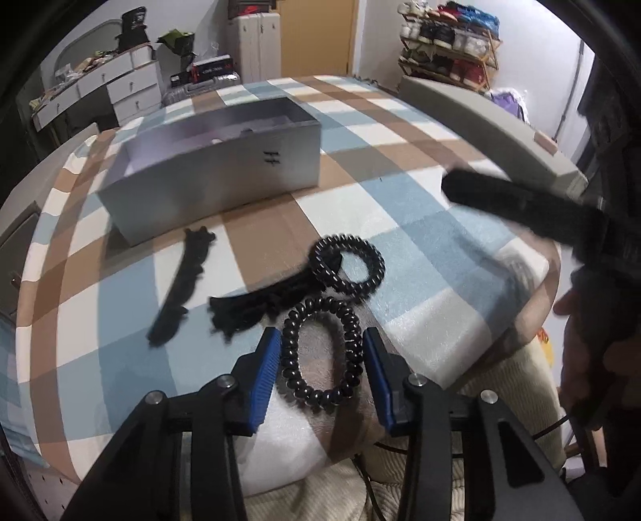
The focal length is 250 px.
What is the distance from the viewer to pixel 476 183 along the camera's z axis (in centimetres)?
8.0

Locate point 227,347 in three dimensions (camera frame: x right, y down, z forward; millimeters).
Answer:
(-53, 42, 129)

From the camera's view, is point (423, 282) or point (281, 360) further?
point (423, 282)

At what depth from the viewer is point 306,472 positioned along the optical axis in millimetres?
94

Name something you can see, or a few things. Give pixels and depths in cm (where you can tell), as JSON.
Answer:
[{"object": "open silver box", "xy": [216, 176], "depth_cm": 16.0}, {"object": "long black fabric band", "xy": [180, 285]}, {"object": "shoe rack", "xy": [449, 44]}, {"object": "plaid blanket", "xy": [401, 225], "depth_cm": 19.1}, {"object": "black spiral hair tie", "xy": [289, 371]}]

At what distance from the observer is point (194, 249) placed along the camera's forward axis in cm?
15.8

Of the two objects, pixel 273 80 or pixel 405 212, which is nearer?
pixel 405 212

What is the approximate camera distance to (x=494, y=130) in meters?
0.30

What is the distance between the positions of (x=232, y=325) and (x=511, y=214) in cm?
14.7

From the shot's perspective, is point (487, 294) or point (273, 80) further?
point (273, 80)

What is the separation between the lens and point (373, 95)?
1.352ft

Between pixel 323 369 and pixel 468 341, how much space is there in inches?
3.77

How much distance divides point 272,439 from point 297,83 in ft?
2.06

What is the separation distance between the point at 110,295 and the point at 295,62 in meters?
2.37

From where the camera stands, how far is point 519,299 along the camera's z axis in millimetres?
156

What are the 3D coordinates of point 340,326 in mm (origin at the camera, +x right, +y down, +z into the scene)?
(11, 31, 141)

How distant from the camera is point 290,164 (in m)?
0.18

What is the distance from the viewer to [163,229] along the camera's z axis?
17.1 cm
